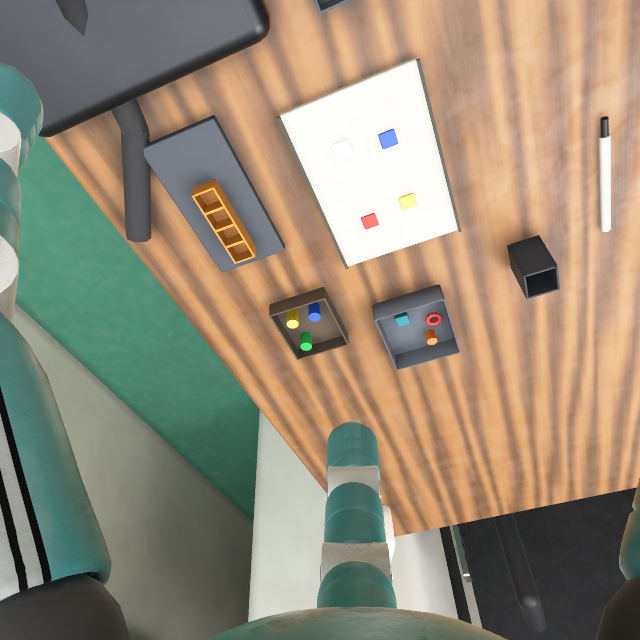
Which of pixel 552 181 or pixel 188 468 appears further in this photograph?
pixel 188 468

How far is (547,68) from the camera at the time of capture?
2.090ft

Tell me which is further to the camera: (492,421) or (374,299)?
(492,421)

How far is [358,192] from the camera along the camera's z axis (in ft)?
2.396

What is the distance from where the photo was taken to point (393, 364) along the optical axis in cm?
100.3

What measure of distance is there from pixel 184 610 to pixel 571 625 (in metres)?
1.634

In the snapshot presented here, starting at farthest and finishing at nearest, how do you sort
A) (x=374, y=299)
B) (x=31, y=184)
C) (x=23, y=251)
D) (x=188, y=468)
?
(x=188, y=468)
(x=23, y=251)
(x=31, y=184)
(x=374, y=299)

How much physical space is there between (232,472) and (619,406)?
2.180 m

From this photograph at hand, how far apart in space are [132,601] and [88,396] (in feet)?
2.780

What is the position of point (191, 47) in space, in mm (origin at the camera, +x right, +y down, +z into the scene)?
(-138, -294, 559)

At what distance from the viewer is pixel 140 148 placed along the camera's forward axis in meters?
0.670

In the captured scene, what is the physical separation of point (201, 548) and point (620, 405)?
7.263 ft

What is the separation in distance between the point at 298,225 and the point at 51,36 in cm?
37.5

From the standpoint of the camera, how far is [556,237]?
81.2 centimetres

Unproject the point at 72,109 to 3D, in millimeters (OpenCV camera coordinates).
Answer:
(-286, -243, 599)

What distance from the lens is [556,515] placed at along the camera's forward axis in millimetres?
2215

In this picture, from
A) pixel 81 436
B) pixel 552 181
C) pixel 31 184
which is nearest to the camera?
pixel 552 181

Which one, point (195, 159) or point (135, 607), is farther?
point (135, 607)

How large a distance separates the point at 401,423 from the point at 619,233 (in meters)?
0.567

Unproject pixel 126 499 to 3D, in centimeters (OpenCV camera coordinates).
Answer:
(-83.3, 77.3, 223.4)

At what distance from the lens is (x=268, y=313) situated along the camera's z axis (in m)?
0.898

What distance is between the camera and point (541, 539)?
2174mm

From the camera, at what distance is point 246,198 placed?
72.6 centimetres
